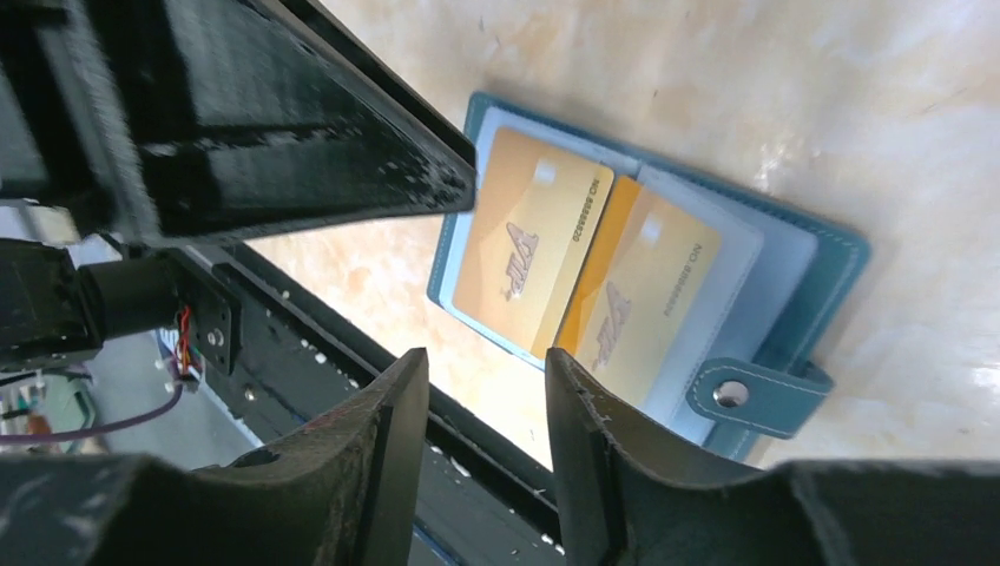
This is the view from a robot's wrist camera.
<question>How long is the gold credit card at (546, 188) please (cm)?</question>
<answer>It's 8.4 cm long.</answer>
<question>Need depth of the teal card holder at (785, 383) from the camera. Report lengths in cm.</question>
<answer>Approximately 15.1 cm.</answer>
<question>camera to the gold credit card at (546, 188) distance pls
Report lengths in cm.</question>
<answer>20.0 cm or so.</answer>
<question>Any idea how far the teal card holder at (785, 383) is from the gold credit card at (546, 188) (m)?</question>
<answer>Roughly 0.107 m.</answer>
